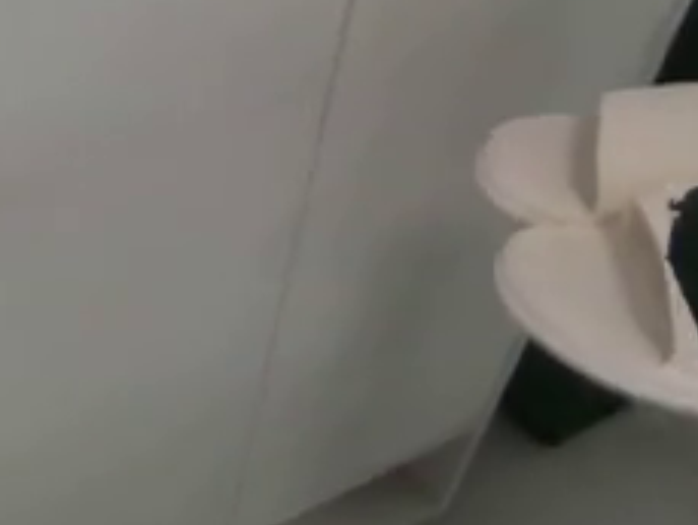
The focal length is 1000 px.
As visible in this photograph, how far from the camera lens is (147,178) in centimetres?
24.1

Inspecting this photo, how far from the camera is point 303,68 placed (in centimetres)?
26.1

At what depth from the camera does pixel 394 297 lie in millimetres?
378

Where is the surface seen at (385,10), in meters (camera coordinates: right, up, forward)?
(0.009, 0.069, 0.274)

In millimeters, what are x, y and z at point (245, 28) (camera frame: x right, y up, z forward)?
(-26, 56, 237)

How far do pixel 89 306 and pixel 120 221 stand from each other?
1.03 inches

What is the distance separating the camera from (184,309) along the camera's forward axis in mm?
286

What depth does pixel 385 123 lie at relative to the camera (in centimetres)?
30.7

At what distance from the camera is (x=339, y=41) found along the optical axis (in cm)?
26.7

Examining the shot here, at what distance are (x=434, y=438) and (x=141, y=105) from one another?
0.323 metres

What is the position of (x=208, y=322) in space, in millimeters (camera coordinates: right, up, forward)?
(-43, -17, 299)

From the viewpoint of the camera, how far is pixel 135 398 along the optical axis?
29.5 cm

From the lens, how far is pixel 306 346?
0.352 meters

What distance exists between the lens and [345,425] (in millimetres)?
419
